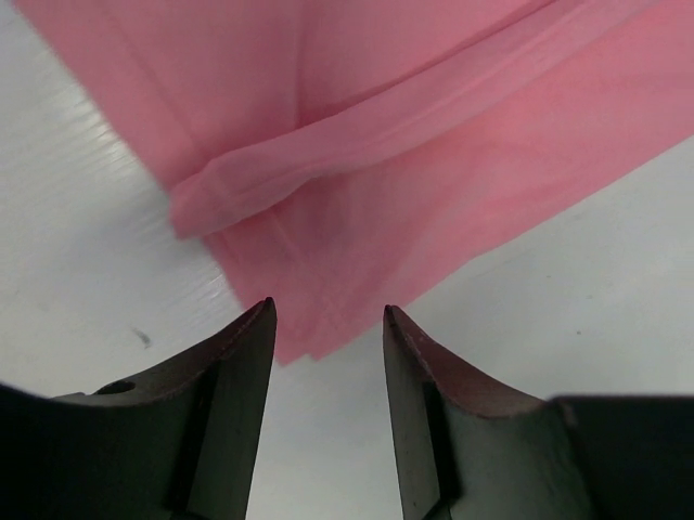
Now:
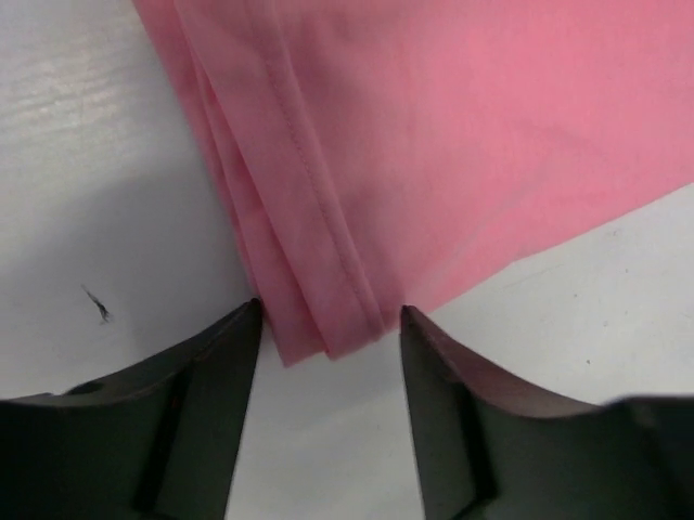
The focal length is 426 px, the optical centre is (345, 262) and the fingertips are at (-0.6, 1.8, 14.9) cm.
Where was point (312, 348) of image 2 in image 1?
[299, 350]
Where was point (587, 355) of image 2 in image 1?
[575, 327]
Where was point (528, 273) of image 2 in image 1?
[496, 263]
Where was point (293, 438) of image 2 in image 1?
[304, 416]
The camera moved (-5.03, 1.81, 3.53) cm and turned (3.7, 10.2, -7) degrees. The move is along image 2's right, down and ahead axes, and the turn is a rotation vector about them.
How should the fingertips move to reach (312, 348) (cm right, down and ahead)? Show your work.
In image 1: (299, 350)
Lens distortion: small
Corrected for the turn = (299, 350) rotated by (-3.7, -10.2, 7) degrees = (206, 372)
Shift in x = 206 - 312 = -106 px
Pixels from centre = 206 - 345 = -139 px
Depth = (focal length × move right - pixels from centre × move ahead) / shift = (426 × (-5.03) - (-139) × 3.53) / (-106) = (-2142.78 - (-490.67)) / (-106) = -1652.11 / (-106) = 15.6 cm
Right of the camera = (x - centre x) × depth / focal length = (312 - 345) × 15.6 / 426 = -1.2 cm
Down from the camera = (y - centre y) × depth / focal length = (348 - 262) × 15.6 / 426 = 3.1 cm
Offset = (right, down, depth) - fingertips = (-1.2, 3.1, 15.6) - (-0.6, 1.8, 14.9) = (-0.6, 1.3, 0.7) cm
Would the fingertips close on that exact spot? maybe
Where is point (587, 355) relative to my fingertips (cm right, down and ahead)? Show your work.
In image 1: (575, 327)
Lens distortion: small
Corrected for the turn = (575, 327) rotated by (-3.7, -10.2, 7) degrees = (477, 371)
Shift in x = 477 - 587 = -110 px
Pixels from centre = 477 - 345 = 132 px
Depth = (focal length × move right - pixels from centre × move ahead) / shift = (426 × (-5.03) - 132 × 3.53) / (-110) = (-2142.78 - 465.96) / (-110) = -2608.74 / (-110) = 23.7 cm
Right of the camera = (x - centre x) × depth / focal length = (587 - 345) × 23.7 / 426 = 13.5 cm
Down from the camera = (y - centre y) × depth / focal length = (355 - 262) × 23.7 / 426 = 5.2 cm
Offset = (right, down, depth) - fingertips = (13.5, 5.2, 23.7) - (-0.6, 1.8, 14.9) = (14.1, 3.4, 8.8) cm
Would the fingertips close on that exact spot? no
